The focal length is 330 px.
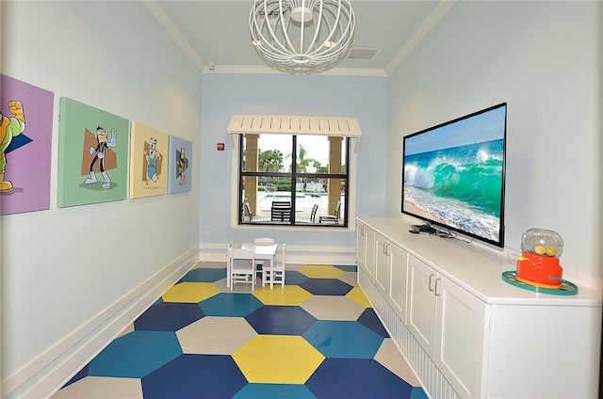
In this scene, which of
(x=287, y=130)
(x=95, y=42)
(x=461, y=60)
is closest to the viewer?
(x=95, y=42)

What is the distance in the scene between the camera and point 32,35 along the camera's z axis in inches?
71.0

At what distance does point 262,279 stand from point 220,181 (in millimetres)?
1791

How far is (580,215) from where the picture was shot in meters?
1.66

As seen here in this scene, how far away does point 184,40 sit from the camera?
13.1ft

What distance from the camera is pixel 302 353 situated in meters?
2.51

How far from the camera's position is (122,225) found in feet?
9.21

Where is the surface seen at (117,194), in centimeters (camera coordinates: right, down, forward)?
(-148, -4, 266)

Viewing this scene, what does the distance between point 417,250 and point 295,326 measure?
1.36 meters

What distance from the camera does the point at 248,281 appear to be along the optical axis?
157 inches

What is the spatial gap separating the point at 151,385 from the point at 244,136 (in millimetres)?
3760

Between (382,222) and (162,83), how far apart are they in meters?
2.82

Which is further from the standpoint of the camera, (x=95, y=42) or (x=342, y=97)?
(x=342, y=97)

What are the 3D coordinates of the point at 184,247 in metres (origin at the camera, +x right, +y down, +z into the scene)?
(-1.56, 0.65, 4.40)

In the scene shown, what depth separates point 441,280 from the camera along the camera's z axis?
1813 millimetres

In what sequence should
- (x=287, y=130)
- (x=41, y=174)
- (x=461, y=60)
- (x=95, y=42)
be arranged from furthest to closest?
(x=287, y=130) → (x=461, y=60) → (x=95, y=42) → (x=41, y=174)

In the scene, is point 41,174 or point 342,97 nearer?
point 41,174

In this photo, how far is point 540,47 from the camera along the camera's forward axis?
1945 mm

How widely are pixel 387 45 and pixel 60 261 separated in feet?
13.0

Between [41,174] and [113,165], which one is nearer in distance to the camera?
[41,174]

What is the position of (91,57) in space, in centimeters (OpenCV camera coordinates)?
(-148, -100, 233)

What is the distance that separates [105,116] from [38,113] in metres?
0.64

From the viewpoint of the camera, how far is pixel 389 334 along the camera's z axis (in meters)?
2.84
